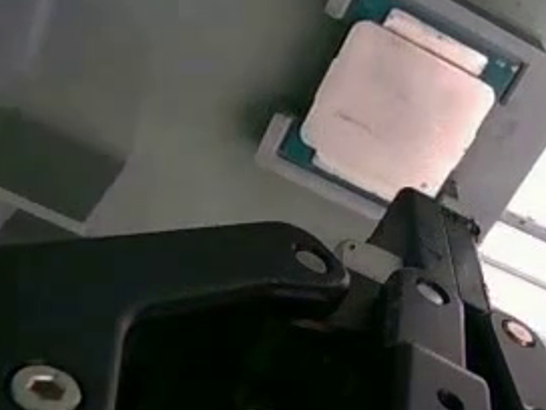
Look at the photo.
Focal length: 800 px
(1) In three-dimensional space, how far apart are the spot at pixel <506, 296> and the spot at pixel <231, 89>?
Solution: 11.3 cm
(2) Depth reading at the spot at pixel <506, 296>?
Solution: 26.0 cm
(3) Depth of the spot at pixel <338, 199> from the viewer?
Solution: 23.2 cm
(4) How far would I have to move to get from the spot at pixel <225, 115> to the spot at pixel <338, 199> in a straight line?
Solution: 4.1 cm
